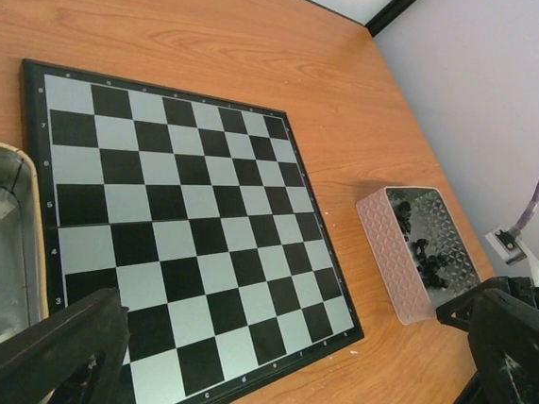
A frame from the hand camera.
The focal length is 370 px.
Question: Given the gripper's current pointing direction, how far ahead of the fingertips is the board at (177, 200), in m?
Answer: 0.204 metres or so.

Question: side-to-side offset of the board at (177, 200) from fingertips
Measure in m.
Answer: Close to 0.102 metres to the left.

